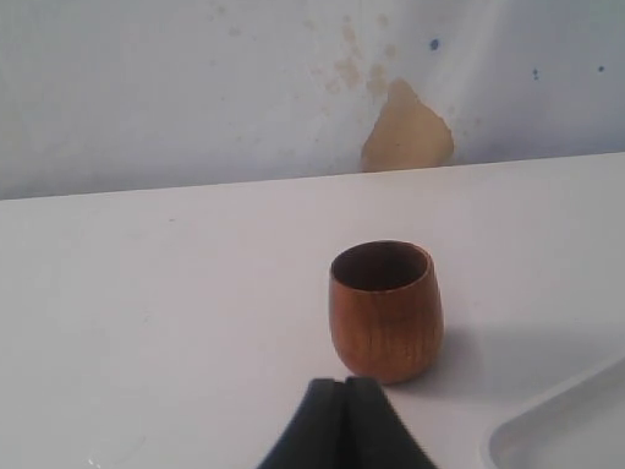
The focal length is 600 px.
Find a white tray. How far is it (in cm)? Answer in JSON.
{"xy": [613, 461], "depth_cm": 32.3}
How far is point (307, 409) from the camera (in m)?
0.098
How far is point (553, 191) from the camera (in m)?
0.617
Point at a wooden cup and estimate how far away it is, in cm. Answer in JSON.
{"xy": [385, 299], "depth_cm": 35.7}
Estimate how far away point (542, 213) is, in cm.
57.8
